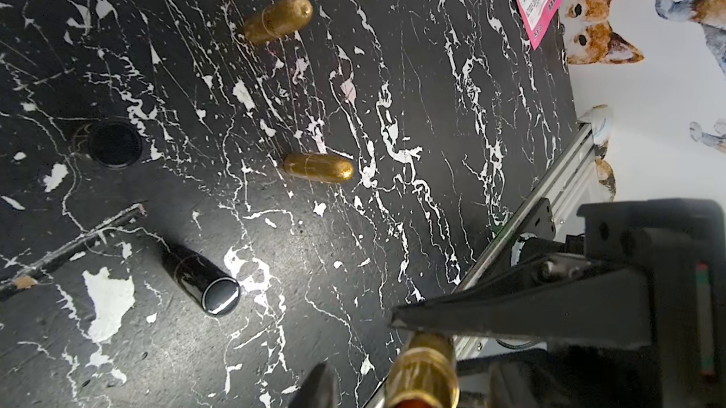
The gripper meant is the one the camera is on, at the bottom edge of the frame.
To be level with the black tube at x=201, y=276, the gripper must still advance 10.0 cm.
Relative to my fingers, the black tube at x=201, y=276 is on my left.
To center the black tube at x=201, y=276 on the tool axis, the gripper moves 11.5 cm to the left and 5.8 cm down.
